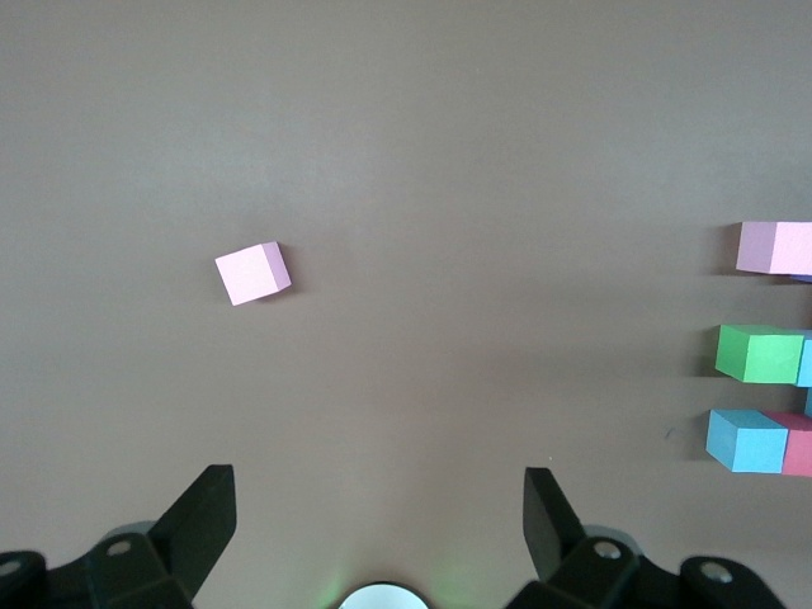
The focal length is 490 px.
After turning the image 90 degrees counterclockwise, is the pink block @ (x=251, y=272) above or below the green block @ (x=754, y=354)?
below
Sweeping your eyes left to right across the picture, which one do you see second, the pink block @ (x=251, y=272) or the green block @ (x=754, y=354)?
the green block
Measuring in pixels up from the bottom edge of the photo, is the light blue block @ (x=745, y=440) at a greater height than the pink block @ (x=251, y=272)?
no
